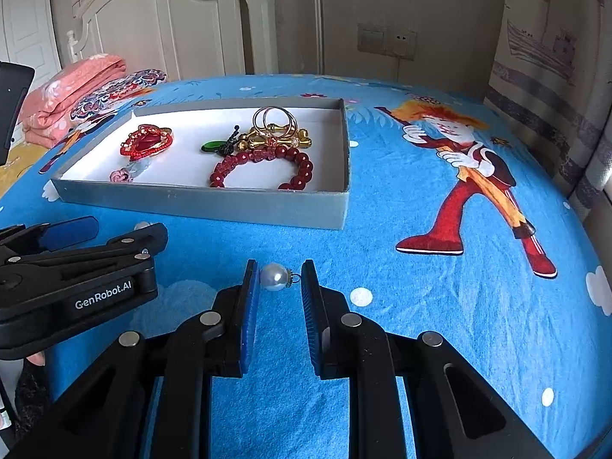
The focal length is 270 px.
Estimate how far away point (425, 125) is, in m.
0.298
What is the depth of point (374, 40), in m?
0.641
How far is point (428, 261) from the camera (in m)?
0.149
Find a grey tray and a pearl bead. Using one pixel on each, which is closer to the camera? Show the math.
Grey tray: at (208, 202), depth ≈ 17.6 cm
Pearl bead: at (274, 277), depth ≈ 12.3 cm
Comparison: 12.3 < 17.6
Closer to the camera: pearl bead
